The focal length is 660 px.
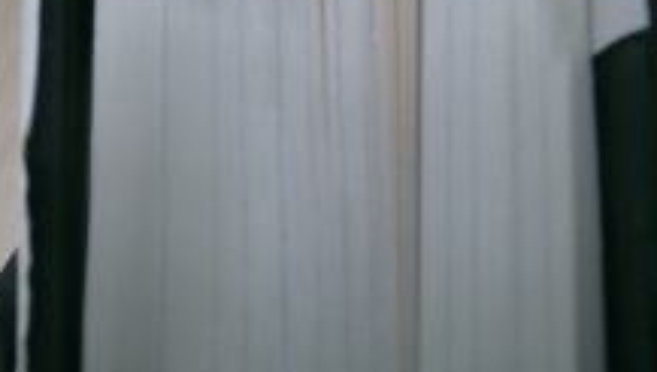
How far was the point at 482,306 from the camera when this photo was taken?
2.86 inches

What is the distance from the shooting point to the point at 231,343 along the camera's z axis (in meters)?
0.071

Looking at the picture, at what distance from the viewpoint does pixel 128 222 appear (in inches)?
2.75

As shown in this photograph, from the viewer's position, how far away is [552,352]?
0.072 m

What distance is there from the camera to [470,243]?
0.240 ft

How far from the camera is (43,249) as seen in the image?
6.7 cm

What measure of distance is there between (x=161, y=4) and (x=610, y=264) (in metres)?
0.054

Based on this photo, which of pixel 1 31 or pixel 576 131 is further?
pixel 1 31

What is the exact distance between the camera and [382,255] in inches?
2.90

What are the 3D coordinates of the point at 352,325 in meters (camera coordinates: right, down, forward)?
(0.002, 0.015, 0.073)

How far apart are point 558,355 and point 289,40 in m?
0.043

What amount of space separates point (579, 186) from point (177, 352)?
4.6 cm

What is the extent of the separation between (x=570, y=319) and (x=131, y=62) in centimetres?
5.4

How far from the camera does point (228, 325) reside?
2.80 inches

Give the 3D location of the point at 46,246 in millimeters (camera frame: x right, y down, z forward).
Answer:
(-30, 7, 67)

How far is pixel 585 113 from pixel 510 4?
14 millimetres

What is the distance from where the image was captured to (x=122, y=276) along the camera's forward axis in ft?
0.228

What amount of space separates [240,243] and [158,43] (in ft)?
0.079

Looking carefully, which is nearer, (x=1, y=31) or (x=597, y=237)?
(x=597, y=237)

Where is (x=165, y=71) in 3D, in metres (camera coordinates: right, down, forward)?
(-0.018, -0.013, 0.071)

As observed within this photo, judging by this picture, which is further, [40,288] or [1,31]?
[1,31]
